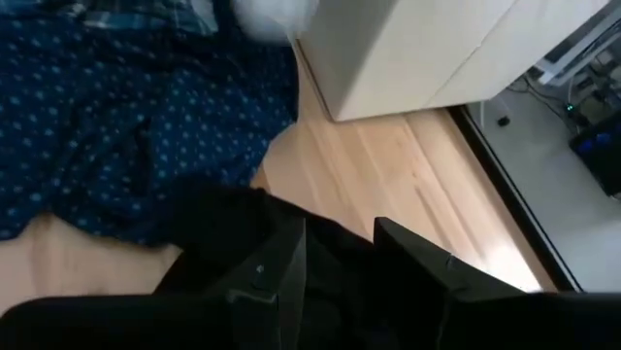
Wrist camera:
Tell which is farther away: point (x=29, y=52) or point (x=123, y=35). Tell me briefly.
Point (x=123, y=35) lies farther out.

How far back from the lens is the black garment located at (x=339, y=267)? Roughly is fine. Tell me briefly.
Depth: 26 cm.

If I'm looking through this camera, how far away is point (x=369, y=183)? Roughly is fine. Tell me briefly.
Maybe 36 cm.

what is distance of point (x=109, y=217) to the camera
Roughly is fine. Tell me briefly.
23 cm from the camera.

Quick one: depth of point (x=49, y=265)? Roughly is fine. Tell me briefly.
It's 22 cm away.

